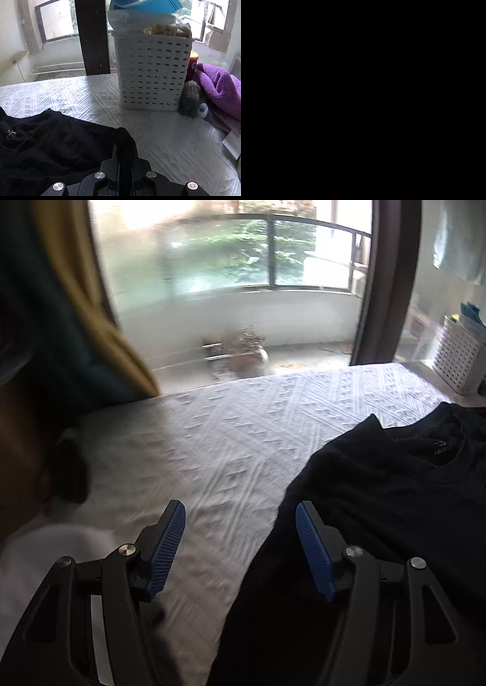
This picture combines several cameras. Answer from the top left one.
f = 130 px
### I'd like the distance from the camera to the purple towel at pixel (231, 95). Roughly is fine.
13 cm

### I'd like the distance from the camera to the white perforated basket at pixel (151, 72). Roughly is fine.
16 cm

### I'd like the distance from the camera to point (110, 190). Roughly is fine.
6 cm

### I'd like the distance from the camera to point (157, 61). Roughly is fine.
15 cm

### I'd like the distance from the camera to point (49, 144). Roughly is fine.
14 cm

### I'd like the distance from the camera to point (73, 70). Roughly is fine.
168 cm

